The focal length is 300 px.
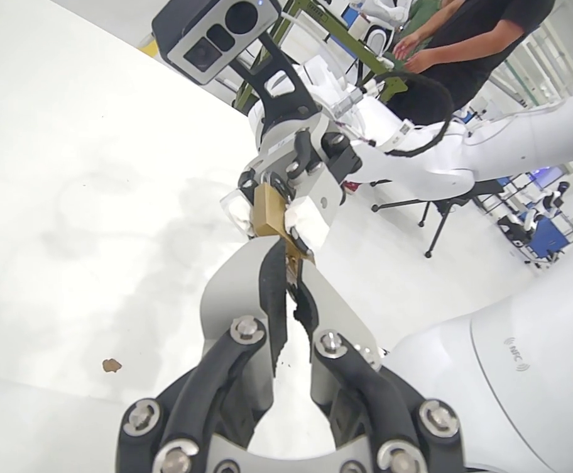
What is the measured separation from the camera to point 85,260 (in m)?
0.286

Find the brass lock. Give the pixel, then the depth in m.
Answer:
[268, 209], 0.135 m

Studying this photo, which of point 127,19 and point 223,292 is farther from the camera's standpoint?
point 127,19

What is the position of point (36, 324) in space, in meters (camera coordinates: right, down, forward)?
(-0.198, 0.069, 0.230)

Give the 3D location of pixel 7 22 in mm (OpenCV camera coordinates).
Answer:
(-398, -307, 421)

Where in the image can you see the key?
(291, 256)

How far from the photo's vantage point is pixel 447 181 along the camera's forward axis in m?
0.473

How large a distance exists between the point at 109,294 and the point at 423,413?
0.292 metres

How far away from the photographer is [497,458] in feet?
0.946

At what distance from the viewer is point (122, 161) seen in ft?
1.286

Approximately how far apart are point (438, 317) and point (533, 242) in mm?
3755

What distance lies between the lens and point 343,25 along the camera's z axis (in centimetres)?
166.6

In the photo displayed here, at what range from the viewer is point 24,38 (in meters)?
0.423

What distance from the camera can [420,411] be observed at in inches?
2.63

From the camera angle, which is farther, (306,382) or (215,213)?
(215,213)

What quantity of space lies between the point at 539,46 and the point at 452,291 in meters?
4.540

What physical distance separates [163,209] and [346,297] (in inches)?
52.97

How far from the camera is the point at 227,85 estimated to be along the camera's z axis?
7.608 ft

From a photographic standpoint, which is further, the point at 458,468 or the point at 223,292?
the point at 223,292
